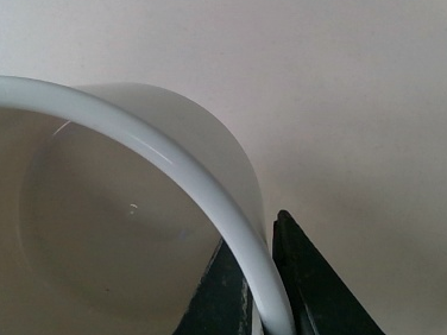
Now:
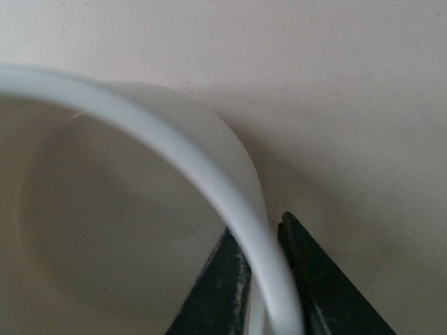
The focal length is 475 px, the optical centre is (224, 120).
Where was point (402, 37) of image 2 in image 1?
[345, 52]
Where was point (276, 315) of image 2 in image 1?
moved
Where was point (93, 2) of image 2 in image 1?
[103, 42]
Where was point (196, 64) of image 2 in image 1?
[186, 84]
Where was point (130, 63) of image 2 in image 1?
[134, 86]
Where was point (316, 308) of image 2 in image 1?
on the gripper
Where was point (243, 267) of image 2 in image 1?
on the gripper
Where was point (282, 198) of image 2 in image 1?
[259, 185]
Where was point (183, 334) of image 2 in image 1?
on the gripper
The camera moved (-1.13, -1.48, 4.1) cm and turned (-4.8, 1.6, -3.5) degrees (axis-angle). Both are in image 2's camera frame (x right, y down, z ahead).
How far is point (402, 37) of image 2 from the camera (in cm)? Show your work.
Same point in image 1: (345, 52)
Lens distortion: small
With the camera's turn undone = (345, 52) rotated by (4.8, -1.6, 3.5) degrees = (338, 19)
Parallax in x = 338 - 402 = -64 px
Pixels from centre = 338 - 224 = 114 px
Depth = (focal length * move right - pixels from centre * move ahead) / parallax = (475 * (-1.13) - 114 * 4.1) / (-64) = (-536.75 - 467.4) / (-64) = -1004.15 / (-64) = 15.7 cm
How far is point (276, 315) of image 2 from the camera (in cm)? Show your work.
Same point in image 1: it moved, so can't triangulate
Depth by eye: about 7.1 cm
